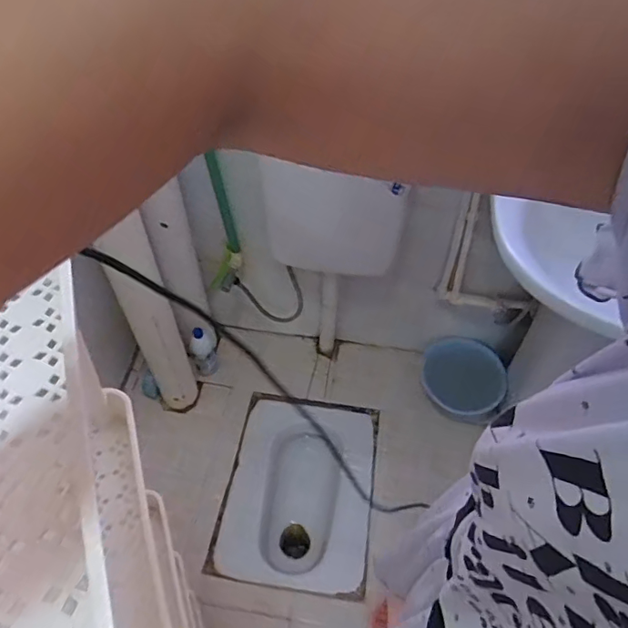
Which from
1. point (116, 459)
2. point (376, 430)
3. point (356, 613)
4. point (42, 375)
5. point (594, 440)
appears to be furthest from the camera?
point (376, 430)

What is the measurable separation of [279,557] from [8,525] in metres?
1.357

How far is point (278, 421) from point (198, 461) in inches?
10.57

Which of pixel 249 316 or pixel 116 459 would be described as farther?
pixel 249 316

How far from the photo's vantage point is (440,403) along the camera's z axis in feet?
4.964

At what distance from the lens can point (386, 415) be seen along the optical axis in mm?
1536

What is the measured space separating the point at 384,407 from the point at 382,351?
17.8 cm

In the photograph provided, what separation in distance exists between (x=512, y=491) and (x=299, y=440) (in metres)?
1.358

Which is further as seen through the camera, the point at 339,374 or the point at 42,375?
the point at 339,374

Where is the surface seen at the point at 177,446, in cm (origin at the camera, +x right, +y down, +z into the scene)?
(-39.5, 38.4, 147.3)

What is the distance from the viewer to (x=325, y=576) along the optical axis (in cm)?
129.7

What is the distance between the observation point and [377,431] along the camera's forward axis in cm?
151.6

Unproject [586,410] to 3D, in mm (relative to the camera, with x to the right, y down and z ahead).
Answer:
(127, 45, 237)

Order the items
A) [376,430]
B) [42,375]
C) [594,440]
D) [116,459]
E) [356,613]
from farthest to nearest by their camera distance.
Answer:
[376,430] → [356,613] → [116,459] → [42,375] → [594,440]

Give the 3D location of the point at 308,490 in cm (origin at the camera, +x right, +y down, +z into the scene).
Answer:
(-1.8, 54.0, 155.9)

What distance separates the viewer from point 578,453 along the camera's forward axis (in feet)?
0.765

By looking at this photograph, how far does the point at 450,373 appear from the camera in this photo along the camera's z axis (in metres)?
1.516

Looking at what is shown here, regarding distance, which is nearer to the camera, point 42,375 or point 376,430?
point 42,375

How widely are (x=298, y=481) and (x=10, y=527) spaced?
53.97 inches

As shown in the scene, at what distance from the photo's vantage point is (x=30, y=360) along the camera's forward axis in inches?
12.51

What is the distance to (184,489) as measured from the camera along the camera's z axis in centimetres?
141.5

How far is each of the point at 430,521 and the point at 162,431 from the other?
1.040 metres

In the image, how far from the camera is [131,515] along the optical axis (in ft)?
1.802
